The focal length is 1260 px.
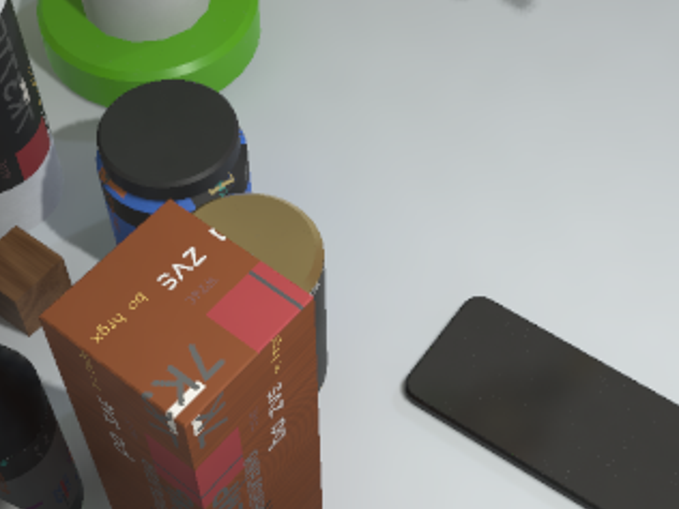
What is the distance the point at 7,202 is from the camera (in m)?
0.70

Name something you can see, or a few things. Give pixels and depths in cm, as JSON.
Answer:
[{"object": "phone", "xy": [570, 422], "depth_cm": 64.7}, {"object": "box", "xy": [194, 398], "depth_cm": 42.9}]

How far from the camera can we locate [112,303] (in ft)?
1.48

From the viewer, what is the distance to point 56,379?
67.3cm

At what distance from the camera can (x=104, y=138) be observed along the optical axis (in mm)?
643

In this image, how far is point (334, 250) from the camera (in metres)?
0.72

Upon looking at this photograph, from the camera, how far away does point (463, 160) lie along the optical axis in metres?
0.76
